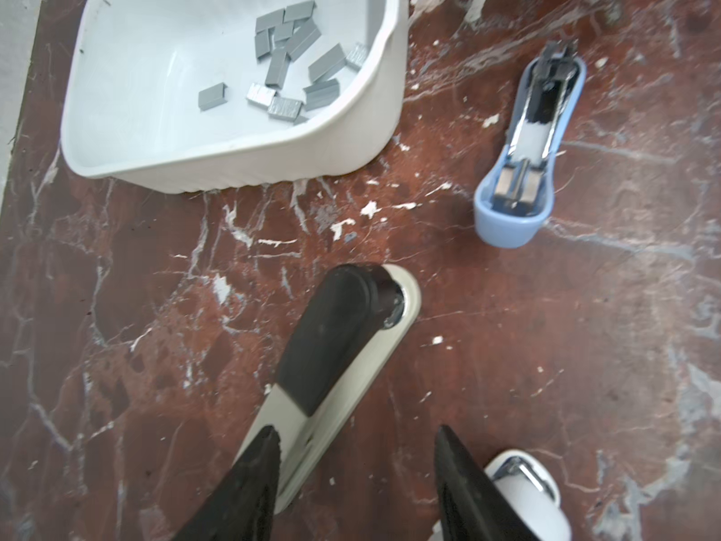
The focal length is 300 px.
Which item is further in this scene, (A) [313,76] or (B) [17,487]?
(B) [17,487]

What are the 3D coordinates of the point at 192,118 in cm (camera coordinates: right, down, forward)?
(-14.4, -12.1, 25.7)

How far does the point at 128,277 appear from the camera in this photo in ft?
0.869

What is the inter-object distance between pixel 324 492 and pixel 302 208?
0.538 ft

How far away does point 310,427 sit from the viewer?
142 mm

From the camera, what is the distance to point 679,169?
137 mm

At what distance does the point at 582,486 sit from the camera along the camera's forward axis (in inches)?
5.32

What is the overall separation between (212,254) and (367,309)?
16.4 centimetres

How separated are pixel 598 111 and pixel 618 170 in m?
0.031

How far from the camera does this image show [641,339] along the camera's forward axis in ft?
0.441

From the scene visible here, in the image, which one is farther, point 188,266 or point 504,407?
point 188,266

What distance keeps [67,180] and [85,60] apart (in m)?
0.163

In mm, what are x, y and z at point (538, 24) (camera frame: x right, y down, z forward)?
(98, -128, 168)

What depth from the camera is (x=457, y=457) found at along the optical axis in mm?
78

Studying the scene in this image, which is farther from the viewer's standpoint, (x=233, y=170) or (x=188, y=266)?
(x=188, y=266)

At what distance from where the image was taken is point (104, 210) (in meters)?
0.292

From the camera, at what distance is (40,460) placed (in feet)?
0.904

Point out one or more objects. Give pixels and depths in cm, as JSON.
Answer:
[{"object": "white tray", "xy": [253, 158], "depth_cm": 15.8}, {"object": "small white stapler", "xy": [530, 497], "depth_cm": 11.3}, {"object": "blue stapler", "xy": [530, 140], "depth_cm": 14.7}]
